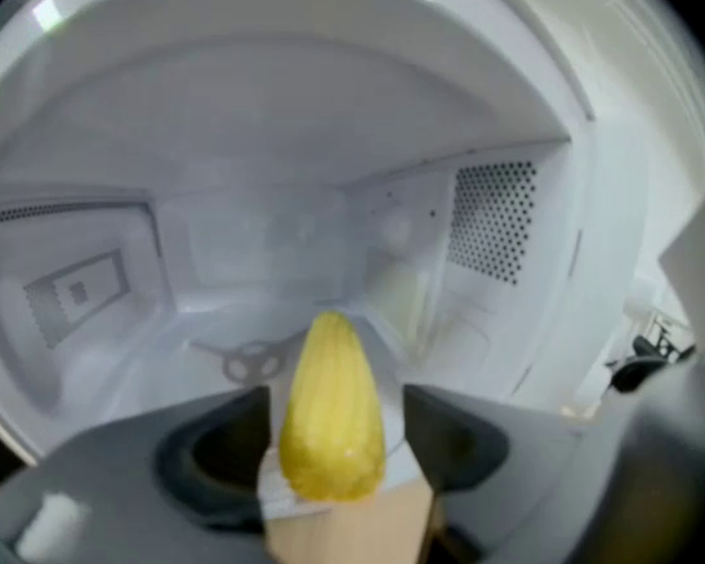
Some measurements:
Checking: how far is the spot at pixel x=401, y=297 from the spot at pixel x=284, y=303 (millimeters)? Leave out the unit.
172
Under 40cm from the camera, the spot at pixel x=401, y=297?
yes
